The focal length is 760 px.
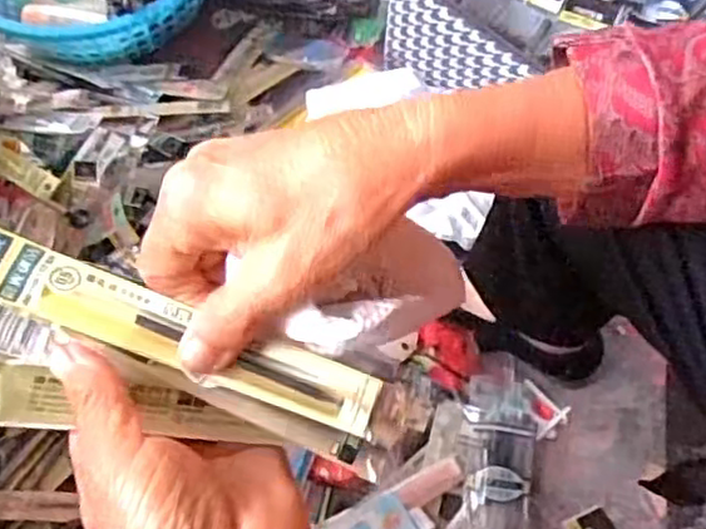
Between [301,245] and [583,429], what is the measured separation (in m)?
0.559

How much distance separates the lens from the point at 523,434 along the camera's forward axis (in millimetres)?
715

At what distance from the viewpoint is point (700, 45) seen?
28.0 centimetres

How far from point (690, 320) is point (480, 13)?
558 mm

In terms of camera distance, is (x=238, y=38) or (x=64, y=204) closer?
(x=64, y=204)

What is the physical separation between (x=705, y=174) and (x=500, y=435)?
463 mm

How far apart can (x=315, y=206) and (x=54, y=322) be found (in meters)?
0.113

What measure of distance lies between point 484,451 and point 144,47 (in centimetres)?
63.9

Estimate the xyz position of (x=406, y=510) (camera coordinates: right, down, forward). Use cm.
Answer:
(4.9, 22.2, 68.5)

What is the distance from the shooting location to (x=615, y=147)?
0.277 m

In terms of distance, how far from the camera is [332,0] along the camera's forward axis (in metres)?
0.928

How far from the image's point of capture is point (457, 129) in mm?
258

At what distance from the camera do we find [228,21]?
0.990m

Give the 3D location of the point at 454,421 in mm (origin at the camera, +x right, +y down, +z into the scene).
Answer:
(97, 149, 716)

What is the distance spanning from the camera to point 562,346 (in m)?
0.678

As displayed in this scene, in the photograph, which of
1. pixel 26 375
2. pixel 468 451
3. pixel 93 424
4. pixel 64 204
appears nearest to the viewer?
pixel 93 424

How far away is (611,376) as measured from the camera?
0.740 meters

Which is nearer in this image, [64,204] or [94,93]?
[64,204]

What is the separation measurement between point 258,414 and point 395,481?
0.451m

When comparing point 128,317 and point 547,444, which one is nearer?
point 128,317

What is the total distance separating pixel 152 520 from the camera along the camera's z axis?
9.40 inches

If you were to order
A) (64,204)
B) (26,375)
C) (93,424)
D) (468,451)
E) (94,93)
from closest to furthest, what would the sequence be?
(93,424)
(26,375)
(468,451)
(64,204)
(94,93)

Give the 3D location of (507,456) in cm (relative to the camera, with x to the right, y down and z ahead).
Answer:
(14.5, 18.0, 70.5)
